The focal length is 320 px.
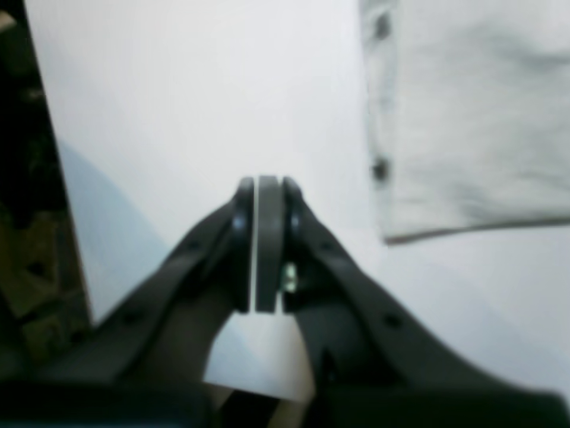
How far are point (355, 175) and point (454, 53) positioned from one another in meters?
0.069

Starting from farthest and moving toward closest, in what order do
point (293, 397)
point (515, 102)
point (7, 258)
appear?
1. point (7, 258)
2. point (293, 397)
3. point (515, 102)

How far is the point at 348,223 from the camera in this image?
0.595 ft

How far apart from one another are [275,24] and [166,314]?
0.161 m

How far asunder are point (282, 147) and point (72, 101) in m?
0.168

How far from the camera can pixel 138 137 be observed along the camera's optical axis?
0.214 m

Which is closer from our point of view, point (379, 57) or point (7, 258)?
point (379, 57)

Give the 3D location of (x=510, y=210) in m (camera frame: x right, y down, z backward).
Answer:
(0.105, -0.002, -0.158)

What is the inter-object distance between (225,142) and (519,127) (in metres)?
0.147

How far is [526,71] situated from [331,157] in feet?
0.296

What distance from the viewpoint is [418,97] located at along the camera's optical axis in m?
0.159

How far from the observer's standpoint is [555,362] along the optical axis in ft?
0.540

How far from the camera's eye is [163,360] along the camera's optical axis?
0.062 m

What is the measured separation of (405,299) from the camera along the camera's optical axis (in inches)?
7.10

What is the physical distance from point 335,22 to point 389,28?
2.6 centimetres

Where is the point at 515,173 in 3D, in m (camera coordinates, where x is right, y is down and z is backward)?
(0.105, -0.018, -0.155)

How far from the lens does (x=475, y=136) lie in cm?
15.7

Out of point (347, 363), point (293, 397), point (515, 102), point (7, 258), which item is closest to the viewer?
point (347, 363)

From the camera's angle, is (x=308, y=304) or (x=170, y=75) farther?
(x=170, y=75)

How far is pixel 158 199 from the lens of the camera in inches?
8.63

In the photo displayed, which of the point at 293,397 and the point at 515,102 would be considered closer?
the point at 515,102

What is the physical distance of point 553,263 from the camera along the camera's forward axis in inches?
6.20

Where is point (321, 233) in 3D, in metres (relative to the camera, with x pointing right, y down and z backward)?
(0.010, 0.006, -0.095)
